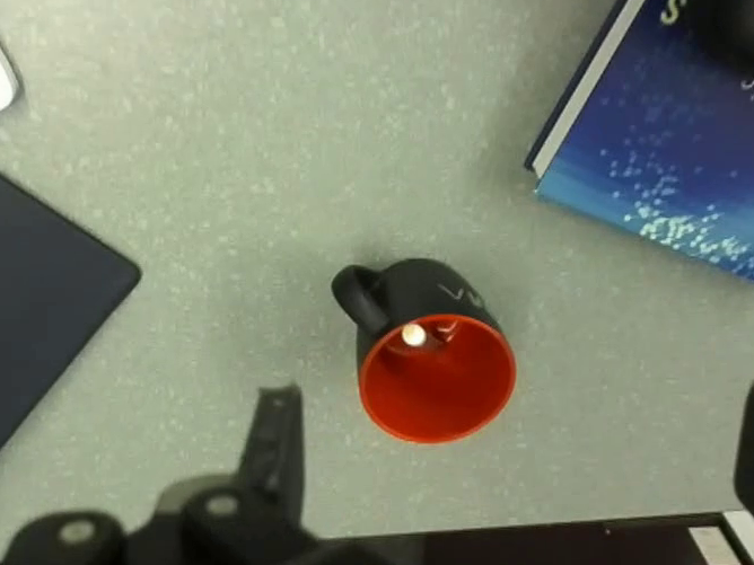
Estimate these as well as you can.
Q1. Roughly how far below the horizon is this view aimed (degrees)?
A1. Approximately 61 degrees

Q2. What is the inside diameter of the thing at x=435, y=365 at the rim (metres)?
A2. Approximately 0.086 m

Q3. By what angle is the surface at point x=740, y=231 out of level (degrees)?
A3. Approximately 1 degree

